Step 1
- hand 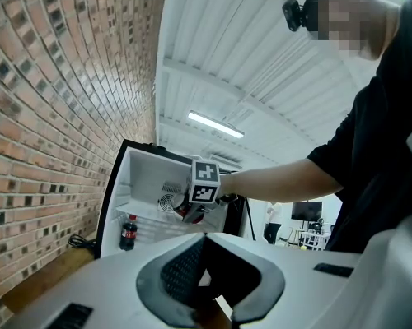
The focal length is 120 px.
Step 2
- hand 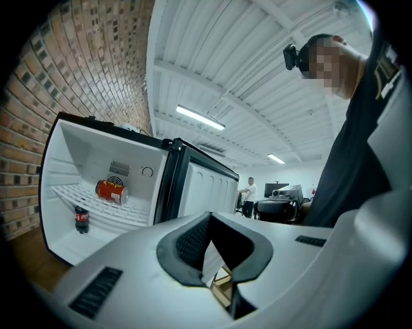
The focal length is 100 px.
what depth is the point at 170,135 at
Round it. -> 4.4 metres
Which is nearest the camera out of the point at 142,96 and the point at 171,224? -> the point at 171,224
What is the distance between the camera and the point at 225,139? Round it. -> 3.9 metres
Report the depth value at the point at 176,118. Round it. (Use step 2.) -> 3.1 metres
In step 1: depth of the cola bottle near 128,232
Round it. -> 0.4 metres
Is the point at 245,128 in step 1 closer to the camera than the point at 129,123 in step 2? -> nope
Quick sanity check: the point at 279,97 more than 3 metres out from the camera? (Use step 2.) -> nope
